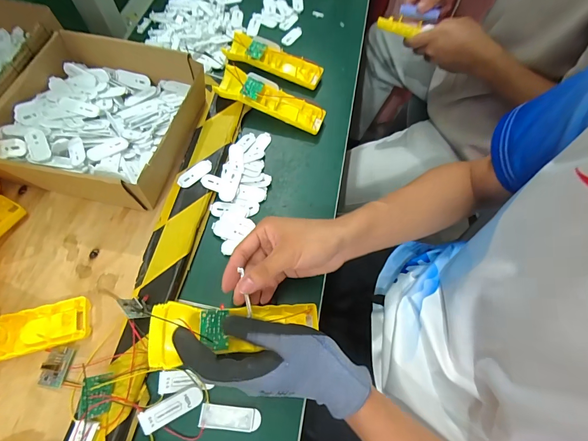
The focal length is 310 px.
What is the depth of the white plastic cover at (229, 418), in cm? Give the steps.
Edges: (200, 415), (261, 422)
Actual size: about 6.1 cm
Size in the image = sqrt((261 - 200)^2 + (422 - 415)^2) = 61 px
Depth = focal length * actual size / size in the image = 310 * 6.1 / 61 = 31.0 cm
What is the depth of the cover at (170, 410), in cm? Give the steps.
Edges: (140, 426), (202, 391)
Actual size: about 6.9 cm
Size in the image = sqrt((202 - 140)^2 + (426 - 391)^2) = 71 px
Depth = focal length * actual size / size in the image = 310 * 6.9 / 71 = 30.1 cm
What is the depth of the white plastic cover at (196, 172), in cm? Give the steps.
Edges: (178, 185), (211, 162)
Actual size: about 5.3 cm
Size in the image = sqrt((211 - 178)^2 + (185 - 162)^2) = 40 px
Depth = focal length * actual size / size in the image = 310 * 5.3 / 40 = 41.1 cm
